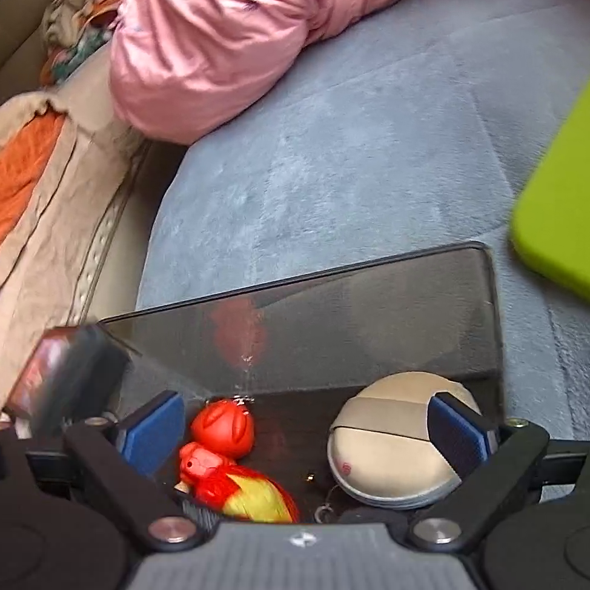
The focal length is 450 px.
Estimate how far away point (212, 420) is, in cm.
35.9
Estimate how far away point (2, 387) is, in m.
0.620
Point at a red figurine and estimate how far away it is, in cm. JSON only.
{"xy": [223, 426], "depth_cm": 35.8}
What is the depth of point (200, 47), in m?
0.605
